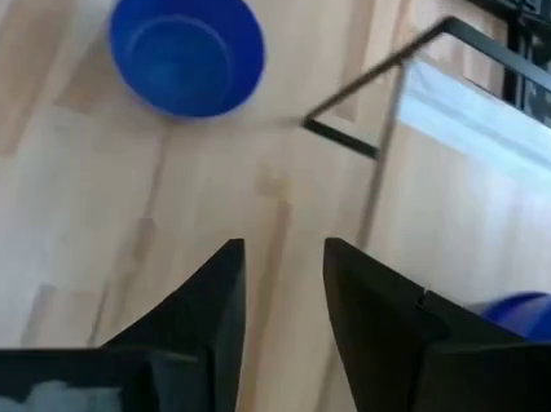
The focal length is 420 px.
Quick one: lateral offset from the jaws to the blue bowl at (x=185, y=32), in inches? Something like 2.8 inches to the left.
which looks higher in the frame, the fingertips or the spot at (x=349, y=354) In the frame, the fingertips appear higher than the spot at (x=349, y=354).
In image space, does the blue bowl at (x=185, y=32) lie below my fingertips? No.
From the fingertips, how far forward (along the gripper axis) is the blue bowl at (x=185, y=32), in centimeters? About 29.1 centimeters along the axis.
